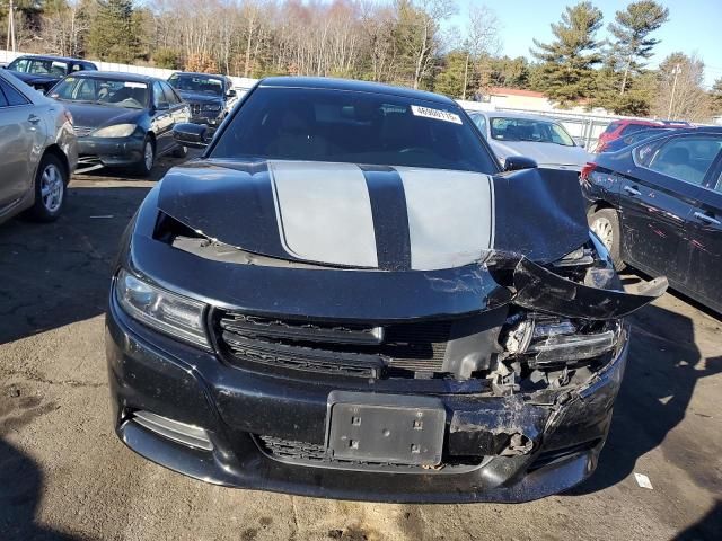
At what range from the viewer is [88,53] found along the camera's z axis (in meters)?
55.4

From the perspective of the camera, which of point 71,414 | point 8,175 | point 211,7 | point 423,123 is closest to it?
point 71,414

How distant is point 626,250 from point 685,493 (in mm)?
3402

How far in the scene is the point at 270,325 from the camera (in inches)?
75.4

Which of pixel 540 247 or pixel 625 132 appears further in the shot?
pixel 625 132

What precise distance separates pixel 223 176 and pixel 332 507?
1.42 meters

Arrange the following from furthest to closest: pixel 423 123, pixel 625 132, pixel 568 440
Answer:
1. pixel 625 132
2. pixel 423 123
3. pixel 568 440

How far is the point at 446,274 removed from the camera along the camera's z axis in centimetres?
203

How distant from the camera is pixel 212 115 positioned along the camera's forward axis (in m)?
15.9

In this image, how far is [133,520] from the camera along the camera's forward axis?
2.22 meters

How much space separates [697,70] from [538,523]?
199ft

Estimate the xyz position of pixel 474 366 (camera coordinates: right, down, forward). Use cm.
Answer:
(37, 32, 198)

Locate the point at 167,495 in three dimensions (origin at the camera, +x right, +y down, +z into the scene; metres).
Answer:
(-0.76, 0.89, 2.38)

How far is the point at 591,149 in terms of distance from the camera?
2216 cm

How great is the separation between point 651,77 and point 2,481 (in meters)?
61.2

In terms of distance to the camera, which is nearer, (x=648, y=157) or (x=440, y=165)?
(x=440, y=165)

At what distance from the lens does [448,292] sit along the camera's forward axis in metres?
1.96

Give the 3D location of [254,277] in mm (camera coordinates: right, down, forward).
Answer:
(-341, 23, 1933)

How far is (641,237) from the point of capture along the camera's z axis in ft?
18.0

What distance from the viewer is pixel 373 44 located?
186 ft

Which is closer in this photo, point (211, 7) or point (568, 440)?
point (568, 440)

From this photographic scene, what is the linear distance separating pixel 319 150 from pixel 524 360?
168cm

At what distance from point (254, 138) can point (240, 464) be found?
1.89 metres
